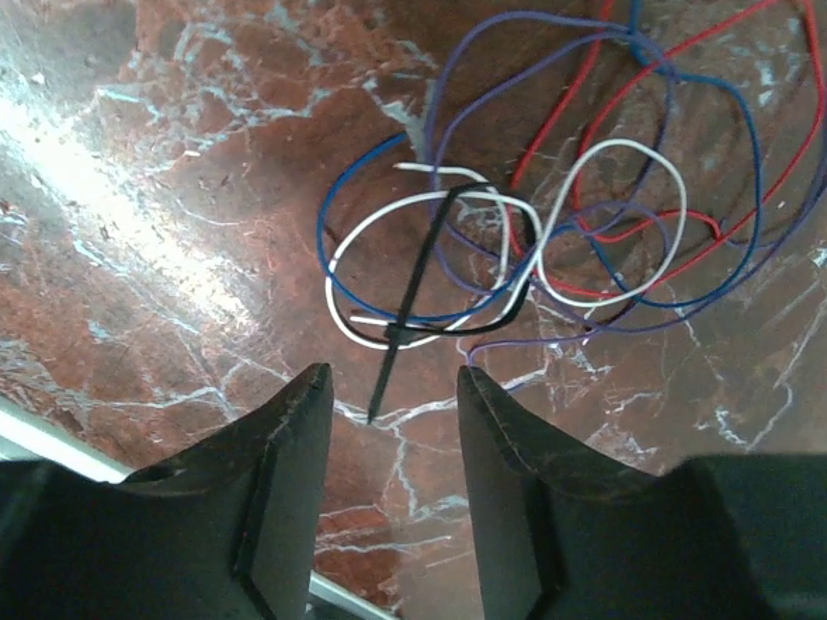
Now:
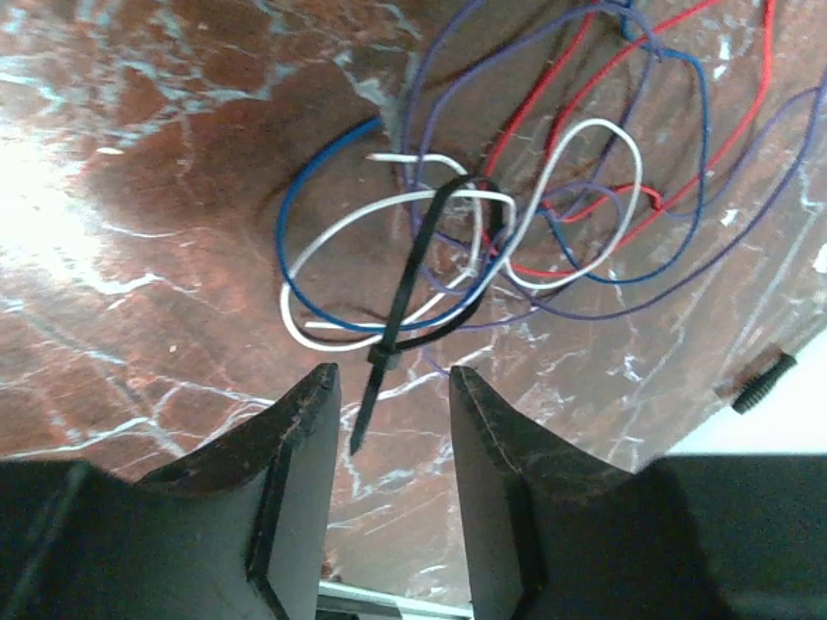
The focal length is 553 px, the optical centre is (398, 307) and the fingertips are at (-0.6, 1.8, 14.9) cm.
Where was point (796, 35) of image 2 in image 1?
out of view
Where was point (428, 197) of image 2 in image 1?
[441, 196]
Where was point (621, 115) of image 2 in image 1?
[654, 139]
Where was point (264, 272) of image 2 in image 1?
[312, 264]
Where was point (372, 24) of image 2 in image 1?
[393, 57]
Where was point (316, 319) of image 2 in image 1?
[361, 314]
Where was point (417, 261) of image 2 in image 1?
[428, 248]
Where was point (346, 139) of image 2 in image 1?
[376, 151]
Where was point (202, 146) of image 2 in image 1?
[260, 152]
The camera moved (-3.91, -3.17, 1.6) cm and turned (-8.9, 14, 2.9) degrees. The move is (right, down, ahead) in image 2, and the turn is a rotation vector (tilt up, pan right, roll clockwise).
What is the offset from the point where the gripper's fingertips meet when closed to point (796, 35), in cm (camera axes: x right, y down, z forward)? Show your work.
Match in image 1: out of view, so can't triangulate
Depth ≈ 21.9 cm
Right of the camera ≈ 16.0 cm
Down from the camera ≈ -10.9 cm
From the fingertips = (right, down, depth) - fingertips = (16.0, -10.9, 21.9) - (-0.6, 1.8, 14.9) = (16.6, -12.7, 7.0) cm
Is that point where the fingertips would close? no
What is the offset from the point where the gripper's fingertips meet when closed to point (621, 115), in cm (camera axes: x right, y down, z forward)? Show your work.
Match in image 1: (654, 139)
Lens distortion: small
Without the rotation = (654, 139) rotated by (8.9, -14, -2.9) degrees = (503, 47)
Disparity in x = 503 - 621 = -118 px
Pixels from centre = 503 - 398 = 105 px
Depth = (focal length × move right - pixels from centre × move ahead) / disparity = (553 × (-3.91) - 105 × 1.6) / (-118) = (-2162.23 - 168) / (-118) = -2330.23 / (-118) = 19.7 cm
Right of the camera = (x - centre x) × depth / focal length = (621 - 398) × 19.7 / 553 = 7.9 cm
Down from the camera = (y - centre y) × depth / focal length = (115 - 307) × 19.7 / 553 = -6.8 cm
From the fingertips = (right, down, depth) - fingertips = (7.9, -6.8, 19.7) - (-0.6, 1.8, 14.9) = (8.5, -8.6, 4.8) cm
Is that point where the fingertips would close? no
